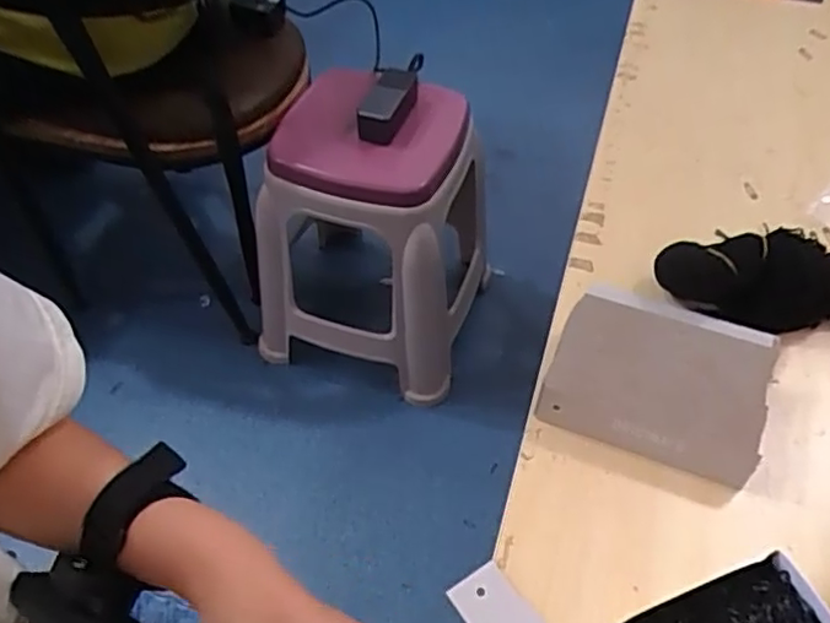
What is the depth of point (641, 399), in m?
0.435
